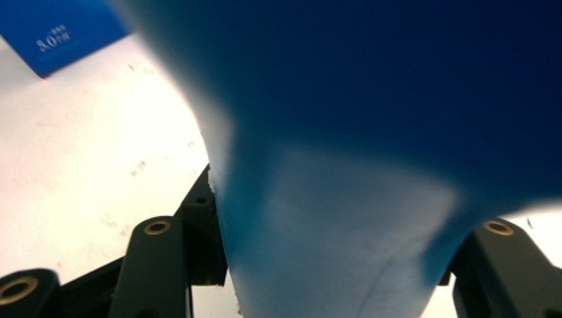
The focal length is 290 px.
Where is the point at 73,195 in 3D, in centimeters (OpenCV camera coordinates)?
(-17.2, 3.1, 23.7)

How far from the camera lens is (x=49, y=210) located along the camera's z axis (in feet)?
0.755

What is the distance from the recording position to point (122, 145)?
26.5 centimetres

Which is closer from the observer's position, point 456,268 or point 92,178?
point 456,268

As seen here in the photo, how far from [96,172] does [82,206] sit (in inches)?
1.23

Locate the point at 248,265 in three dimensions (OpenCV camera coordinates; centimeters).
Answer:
(-0.9, 2.8, 7.6)

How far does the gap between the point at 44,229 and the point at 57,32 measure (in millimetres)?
216

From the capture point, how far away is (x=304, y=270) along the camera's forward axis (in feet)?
0.229

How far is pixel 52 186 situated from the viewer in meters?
0.243

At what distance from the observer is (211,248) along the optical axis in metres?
0.078

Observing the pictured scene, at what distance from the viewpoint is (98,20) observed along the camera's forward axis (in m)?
0.329

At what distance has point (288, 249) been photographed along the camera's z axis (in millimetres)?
68

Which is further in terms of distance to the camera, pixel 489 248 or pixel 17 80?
pixel 17 80

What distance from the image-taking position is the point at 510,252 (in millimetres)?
63

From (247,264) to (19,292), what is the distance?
4.6cm

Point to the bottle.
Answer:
(345, 199)

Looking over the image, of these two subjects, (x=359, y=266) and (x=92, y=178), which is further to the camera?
(x=92, y=178)

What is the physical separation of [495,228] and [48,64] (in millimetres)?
414
